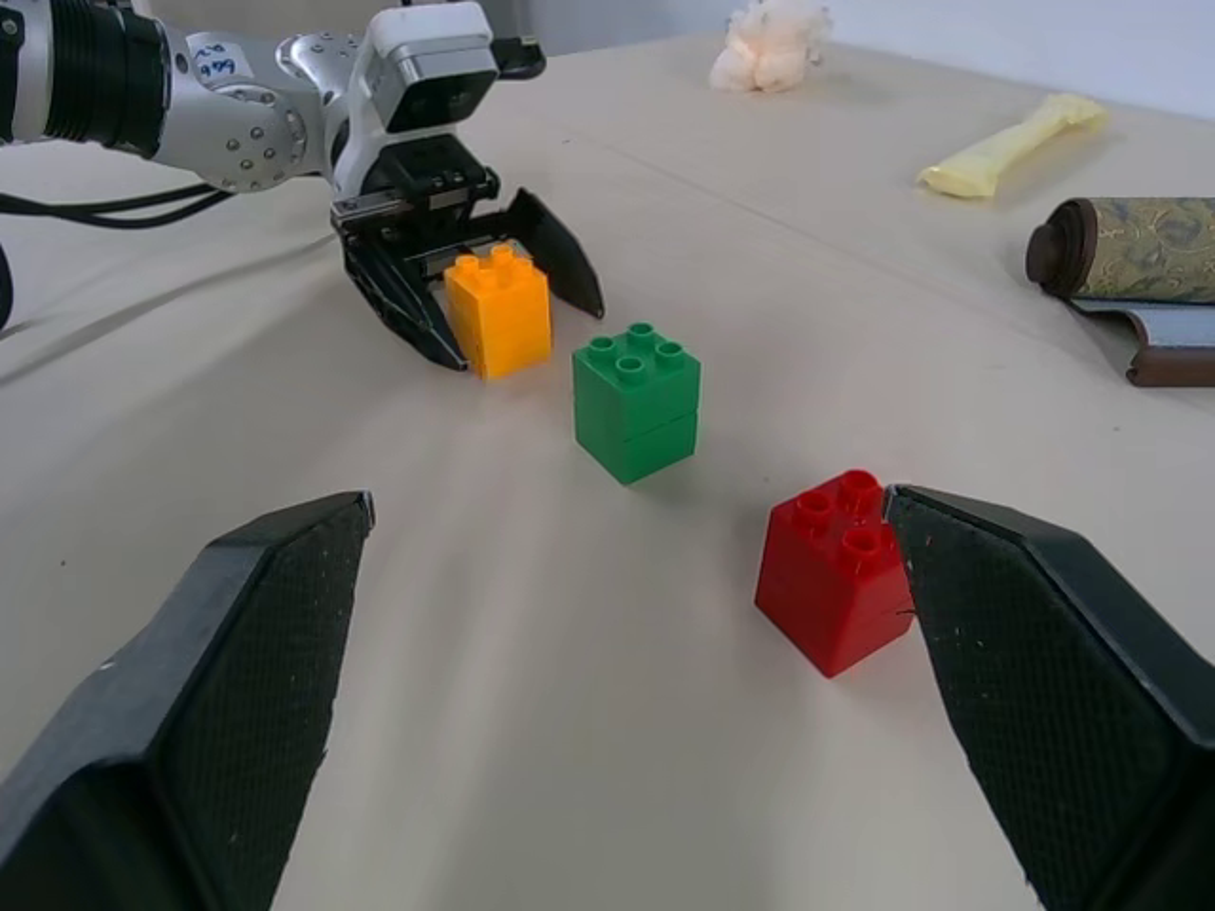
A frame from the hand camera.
Of the pair the yellow-orange cube at pixel x=500, y=321 and the green cube at pixel x=635, y=378, the one farther out is the yellow-orange cube.
The physical width of the yellow-orange cube at pixel x=500, y=321 comes out to 43 millimetres.
